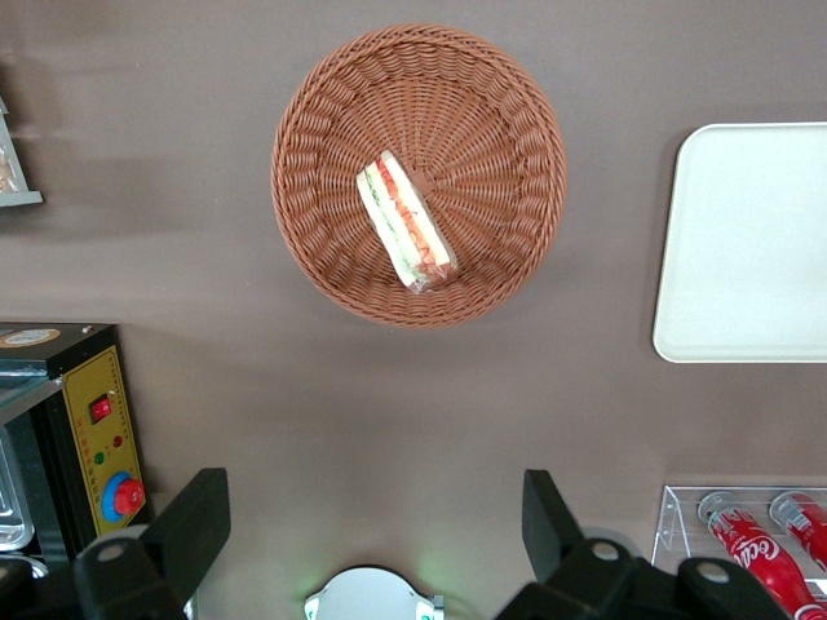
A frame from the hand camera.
Q1. Tell me if the round reddish-brown basket at pixel x=310, y=142 would slide into a 510 mm opening without touching the sides. (yes/no)
A1. yes

Q2. How much is the width of the sandwich at pixel x=405, y=222? No need to be exact.
A2. 51 mm

Q3. I'm wondering how far the yellow control panel at pixel x=76, y=412 is from the cream-beige tray at pixel x=750, y=244. No need to be exact.
A3. 759 mm

Q4. Out of the sandwich at pixel x=405, y=222 and the cream-beige tray at pixel x=750, y=244, which one is the farther away?
A4. the cream-beige tray

